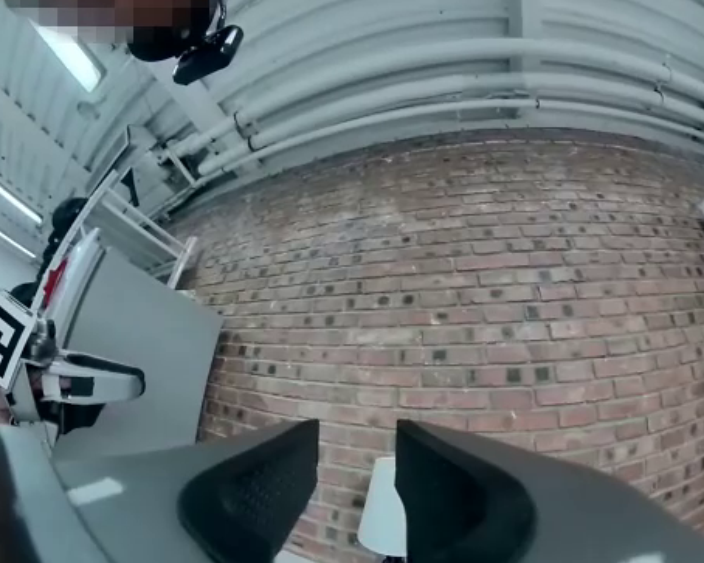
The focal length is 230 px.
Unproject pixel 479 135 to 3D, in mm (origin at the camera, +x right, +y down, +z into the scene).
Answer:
(624, -741, 995)

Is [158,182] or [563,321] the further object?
[158,182]

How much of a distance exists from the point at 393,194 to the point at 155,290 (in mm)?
928

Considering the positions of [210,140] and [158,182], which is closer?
[210,140]

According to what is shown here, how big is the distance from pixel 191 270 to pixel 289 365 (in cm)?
97.6

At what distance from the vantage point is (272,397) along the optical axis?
69.4cm

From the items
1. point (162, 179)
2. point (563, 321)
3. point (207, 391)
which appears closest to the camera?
point (563, 321)

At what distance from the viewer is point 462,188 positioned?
0.854m

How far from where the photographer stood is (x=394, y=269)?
776 millimetres

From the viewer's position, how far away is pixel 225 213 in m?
1.433

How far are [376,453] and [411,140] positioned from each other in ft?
4.483

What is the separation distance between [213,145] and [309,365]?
1614mm

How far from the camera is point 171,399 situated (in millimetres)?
590

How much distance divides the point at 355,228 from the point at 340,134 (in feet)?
2.494

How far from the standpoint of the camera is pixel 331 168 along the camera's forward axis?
1.228m

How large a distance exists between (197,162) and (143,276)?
1307 millimetres

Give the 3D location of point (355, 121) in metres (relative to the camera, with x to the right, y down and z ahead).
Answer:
(0.014, -0.793, 1.061)

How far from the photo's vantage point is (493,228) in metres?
0.721

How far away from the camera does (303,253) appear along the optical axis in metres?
0.963

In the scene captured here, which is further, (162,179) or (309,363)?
(162,179)

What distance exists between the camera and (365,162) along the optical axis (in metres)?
1.154

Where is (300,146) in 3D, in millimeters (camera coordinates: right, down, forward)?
(-334, -869, 1408)

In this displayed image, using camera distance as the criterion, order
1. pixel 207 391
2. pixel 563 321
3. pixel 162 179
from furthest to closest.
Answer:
pixel 162 179 > pixel 207 391 > pixel 563 321
